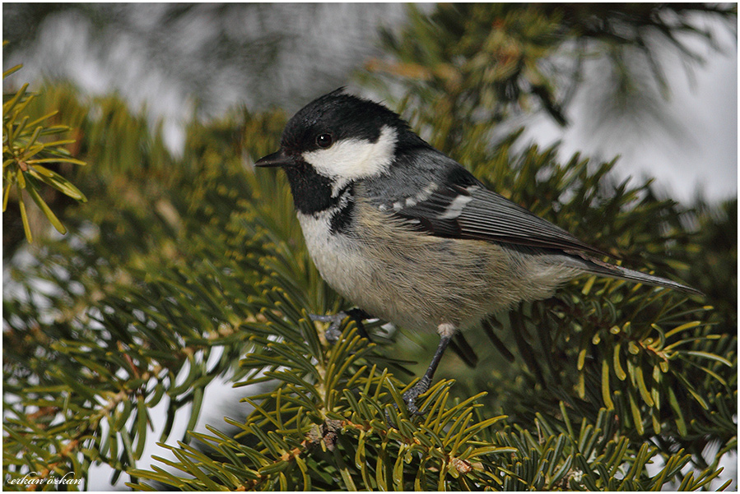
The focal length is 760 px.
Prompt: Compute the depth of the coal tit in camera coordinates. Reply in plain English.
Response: From where the picture was taken, the coal tit is about 17.0 cm away.

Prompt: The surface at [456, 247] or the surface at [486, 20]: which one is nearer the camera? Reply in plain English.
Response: Of the surface at [456, 247] and the surface at [486, 20], the lower depth value goes to the surface at [456, 247].

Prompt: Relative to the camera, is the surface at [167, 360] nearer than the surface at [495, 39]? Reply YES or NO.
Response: YES

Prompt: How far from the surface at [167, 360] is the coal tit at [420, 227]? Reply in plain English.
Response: Between the coal tit at [420, 227] and the surface at [167, 360], the distance is 6.2 cm.

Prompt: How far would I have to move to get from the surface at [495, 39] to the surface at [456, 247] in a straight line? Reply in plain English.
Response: The vector from the surface at [495, 39] to the surface at [456, 247] has a length of 6.6 cm.

